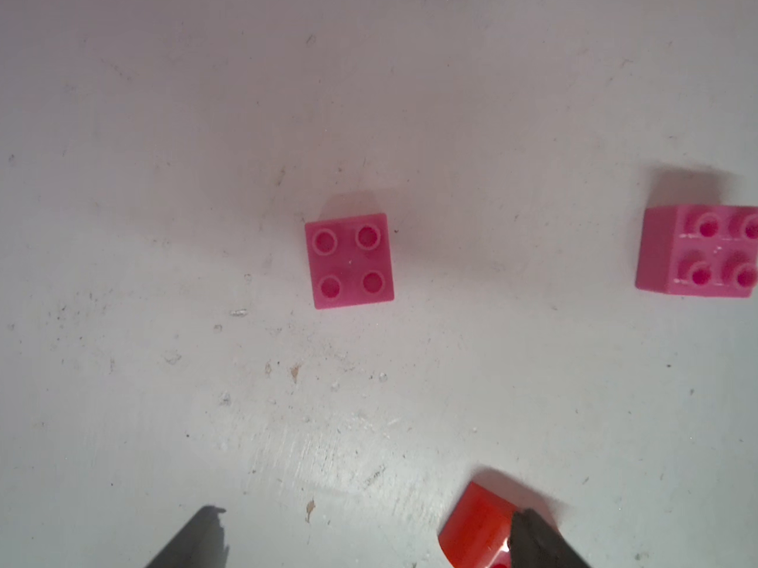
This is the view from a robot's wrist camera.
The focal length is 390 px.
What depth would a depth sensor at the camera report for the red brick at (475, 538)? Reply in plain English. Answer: Estimated at 171mm.
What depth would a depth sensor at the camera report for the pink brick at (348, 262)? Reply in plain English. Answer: Estimated at 151mm.
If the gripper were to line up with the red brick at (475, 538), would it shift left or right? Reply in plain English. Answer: I'm going with right.
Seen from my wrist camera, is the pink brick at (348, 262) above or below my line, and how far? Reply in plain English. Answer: 35mm up relative to the gripper axis.
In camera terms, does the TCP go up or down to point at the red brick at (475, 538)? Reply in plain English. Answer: In the picture, down.
